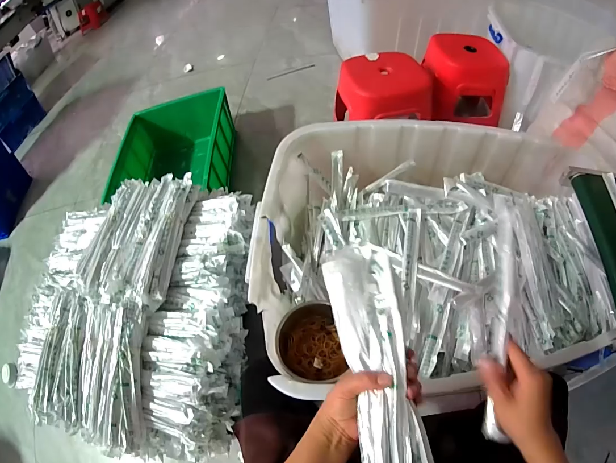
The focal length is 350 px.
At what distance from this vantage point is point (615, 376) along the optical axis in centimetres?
66.5

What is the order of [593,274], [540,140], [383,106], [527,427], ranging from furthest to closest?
1. [383,106]
2. [540,140]
3. [593,274]
4. [527,427]

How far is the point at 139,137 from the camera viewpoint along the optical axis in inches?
49.16

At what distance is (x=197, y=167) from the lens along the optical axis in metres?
1.255

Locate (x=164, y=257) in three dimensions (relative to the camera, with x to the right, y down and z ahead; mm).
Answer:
(-283, 43, 640)

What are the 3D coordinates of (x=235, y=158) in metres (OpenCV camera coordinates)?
(-0.276, -0.272, 1.271)

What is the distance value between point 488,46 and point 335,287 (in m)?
1.104

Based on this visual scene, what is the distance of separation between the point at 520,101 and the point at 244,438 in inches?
49.77

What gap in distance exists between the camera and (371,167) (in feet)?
2.569

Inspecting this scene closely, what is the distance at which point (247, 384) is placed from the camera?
475 millimetres

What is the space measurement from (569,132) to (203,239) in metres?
0.959

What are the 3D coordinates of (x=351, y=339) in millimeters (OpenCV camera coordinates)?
(42, 109, 342)

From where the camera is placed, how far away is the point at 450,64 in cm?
98.4

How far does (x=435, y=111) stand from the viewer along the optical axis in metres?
1.081

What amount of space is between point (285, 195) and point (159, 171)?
0.892 m

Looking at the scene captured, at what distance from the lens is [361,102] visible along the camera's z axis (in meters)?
0.938

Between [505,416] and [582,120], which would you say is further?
[582,120]

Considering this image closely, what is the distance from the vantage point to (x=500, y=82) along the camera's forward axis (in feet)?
3.216

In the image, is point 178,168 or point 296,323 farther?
point 178,168

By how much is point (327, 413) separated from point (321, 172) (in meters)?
0.514

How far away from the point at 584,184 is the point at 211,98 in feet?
3.813

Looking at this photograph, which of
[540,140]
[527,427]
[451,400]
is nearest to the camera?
[527,427]
